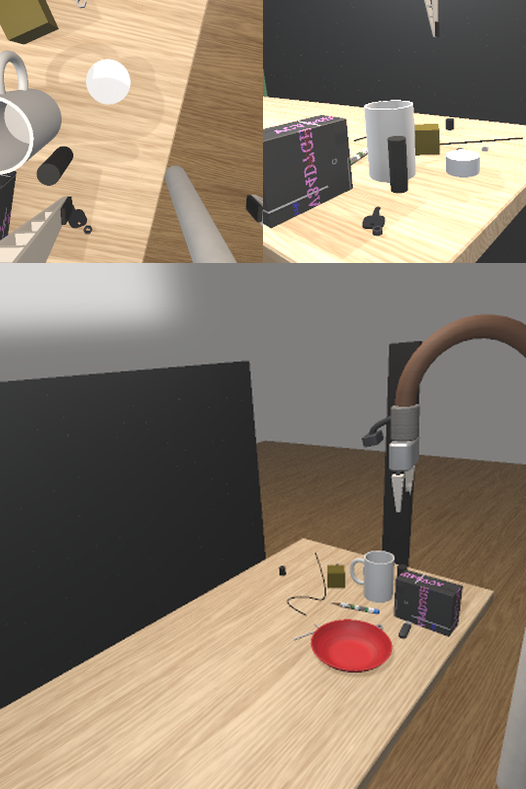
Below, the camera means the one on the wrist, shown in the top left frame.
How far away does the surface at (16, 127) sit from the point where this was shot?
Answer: Approximately 32.9 centimetres.
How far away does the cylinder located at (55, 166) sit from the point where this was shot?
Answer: Approximately 27.2 centimetres.
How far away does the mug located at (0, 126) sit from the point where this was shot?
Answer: Approximately 31.5 centimetres.
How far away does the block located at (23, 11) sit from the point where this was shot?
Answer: Approximately 27.0 centimetres.
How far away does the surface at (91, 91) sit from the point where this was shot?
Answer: Approximately 30.2 centimetres.
